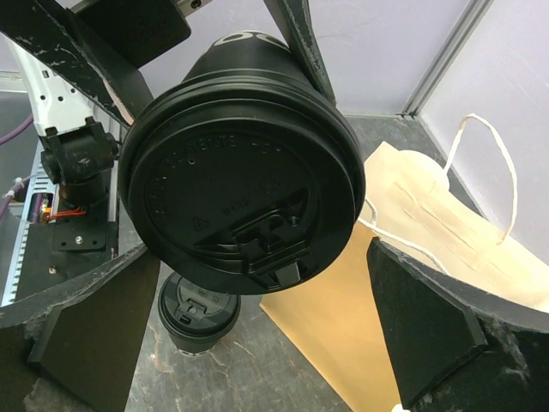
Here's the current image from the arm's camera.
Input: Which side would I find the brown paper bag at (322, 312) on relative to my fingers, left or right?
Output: Right.
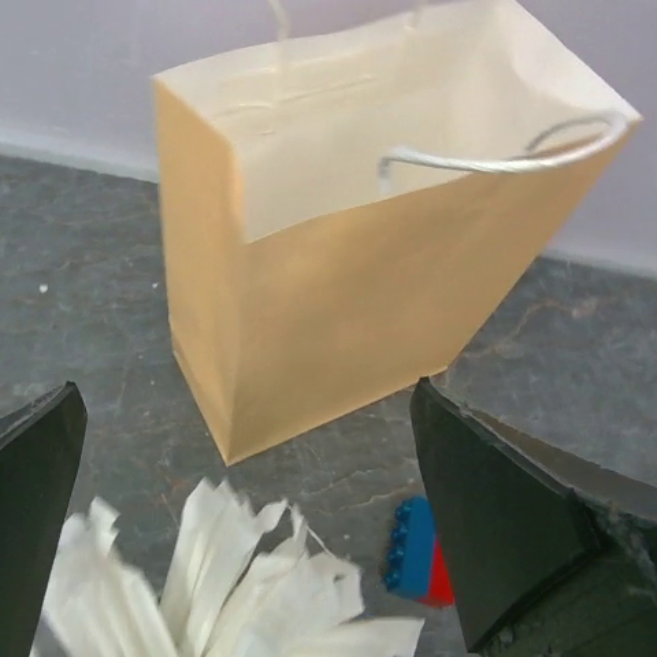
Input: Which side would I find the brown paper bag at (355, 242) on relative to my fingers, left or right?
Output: Right.
